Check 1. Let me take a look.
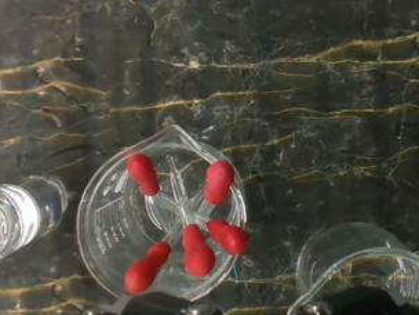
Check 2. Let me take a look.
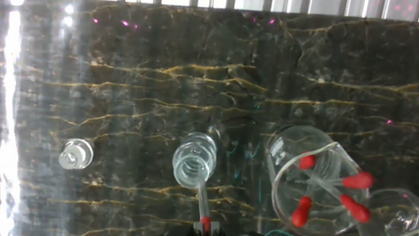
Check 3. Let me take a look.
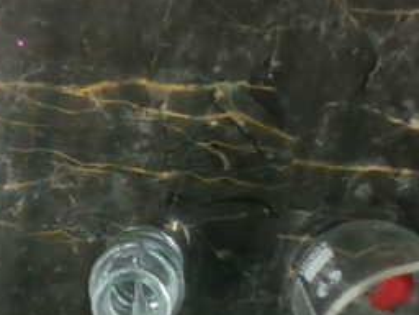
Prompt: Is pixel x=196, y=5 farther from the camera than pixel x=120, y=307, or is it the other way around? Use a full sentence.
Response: For pixel x=196, y=5 versus pixel x=120, y=307, the deeper object is pixel x=196, y=5.

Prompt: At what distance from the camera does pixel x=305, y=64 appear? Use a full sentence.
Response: The depth of pixel x=305, y=64 is 38.4 cm.

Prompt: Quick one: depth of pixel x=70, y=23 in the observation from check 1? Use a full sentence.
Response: Measured from the camera, pixel x=70, y=23 in the observation from check 1 is 42.7 cm away.

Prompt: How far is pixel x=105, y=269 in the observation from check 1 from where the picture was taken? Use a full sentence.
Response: Along the camera's viewing axis, pixel x=105, y=269 in the observation from check 1 is 32.9 cm out.

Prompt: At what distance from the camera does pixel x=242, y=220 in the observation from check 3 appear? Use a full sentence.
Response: The estimated depth of pixel x=242, y=220 in the observation from check 3 from the camera is 39.4 cm.

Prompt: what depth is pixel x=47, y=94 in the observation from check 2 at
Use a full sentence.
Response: From the lens, pixel x=47, y=94 in the observation from check 2 is about 47.0 cm away.

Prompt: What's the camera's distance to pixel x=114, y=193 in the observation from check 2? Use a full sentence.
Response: Measured from the camera, pixel x=114, y=193 in the observation from check 2 is 49.3 cm away.

